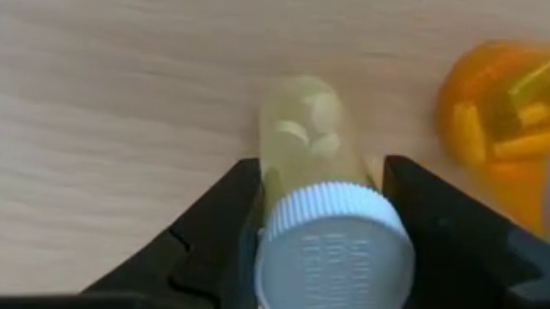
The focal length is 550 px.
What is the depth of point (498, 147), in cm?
13.7
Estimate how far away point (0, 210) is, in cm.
14.4
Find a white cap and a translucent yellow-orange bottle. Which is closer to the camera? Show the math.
White cap: pixel (334, 271), depth ≈ 7.8 cm
Translucent yellow-orange bottle: pixel (522, 85), depth ≈ 13.4 cm
Depths: 7.8 < 13.4
Closer to the camera: white cap
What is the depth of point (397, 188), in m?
0.090
